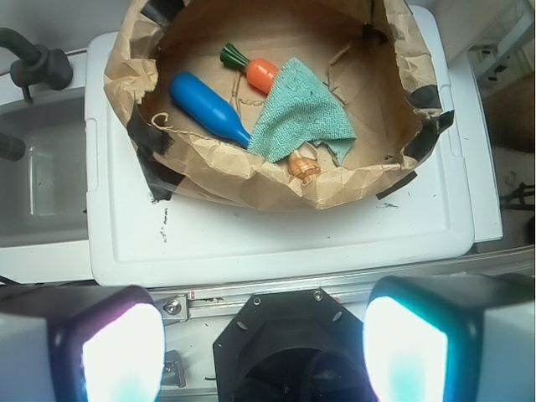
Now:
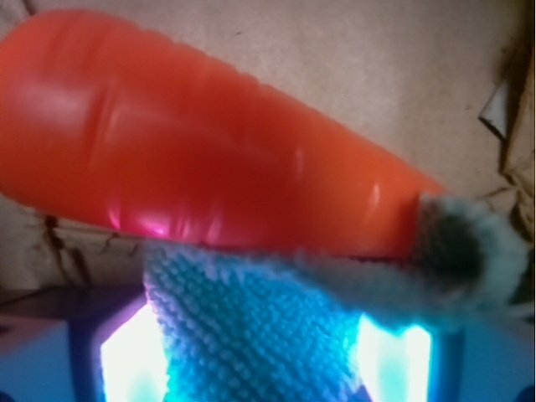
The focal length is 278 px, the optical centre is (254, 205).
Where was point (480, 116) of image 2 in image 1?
[323, 82]
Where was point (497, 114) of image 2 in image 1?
[326, 81]
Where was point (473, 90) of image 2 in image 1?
[320, 77]
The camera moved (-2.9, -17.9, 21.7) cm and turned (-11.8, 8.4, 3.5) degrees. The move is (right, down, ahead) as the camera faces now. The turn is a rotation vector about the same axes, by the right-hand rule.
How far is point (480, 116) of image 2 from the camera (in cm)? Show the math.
In image 1: (323, 82)
Lens distortion: too large to triangulate
Depth ≈ 6.0 cm
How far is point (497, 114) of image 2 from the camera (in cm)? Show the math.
In image 1: (326, 81)
Lens distortion: too large to triangulate
Depth ≈ 5.9 cm
